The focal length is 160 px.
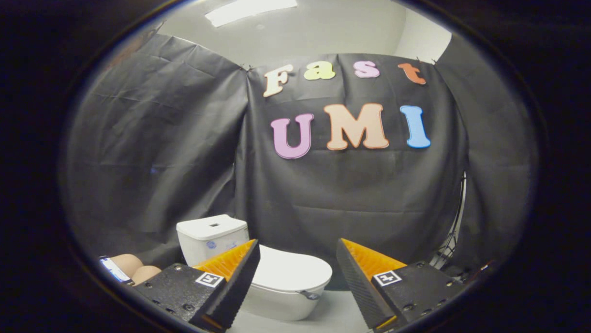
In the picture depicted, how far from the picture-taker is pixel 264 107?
3.384ft

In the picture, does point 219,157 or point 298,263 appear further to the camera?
point 219,157

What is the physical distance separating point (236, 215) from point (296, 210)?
36.6 centimetres

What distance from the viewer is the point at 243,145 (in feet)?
3.135

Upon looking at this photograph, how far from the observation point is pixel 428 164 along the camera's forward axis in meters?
0.604

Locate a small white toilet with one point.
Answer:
(279,294)

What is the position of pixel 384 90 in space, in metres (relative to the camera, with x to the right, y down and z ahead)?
(0.557, -0.568, 0.761)

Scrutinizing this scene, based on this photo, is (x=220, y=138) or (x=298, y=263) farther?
(x=220, y=138)

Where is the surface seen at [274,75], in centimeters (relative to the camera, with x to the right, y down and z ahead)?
(-18.4, -86.1, 106.6)

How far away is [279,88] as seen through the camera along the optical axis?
3.337 feet

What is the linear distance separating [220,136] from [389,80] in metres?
1.183

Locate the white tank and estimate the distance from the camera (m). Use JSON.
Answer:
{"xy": [212, 236], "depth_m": 0.484}

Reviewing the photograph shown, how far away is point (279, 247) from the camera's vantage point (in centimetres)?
81.8

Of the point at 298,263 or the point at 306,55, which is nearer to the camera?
the point at 298,263

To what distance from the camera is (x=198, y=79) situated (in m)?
0.736

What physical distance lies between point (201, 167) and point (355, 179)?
821 mm

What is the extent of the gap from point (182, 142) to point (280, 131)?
23.57 inches

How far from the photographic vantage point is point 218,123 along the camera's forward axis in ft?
2.812

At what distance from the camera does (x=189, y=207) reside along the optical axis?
658mm

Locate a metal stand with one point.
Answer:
(449, 246)
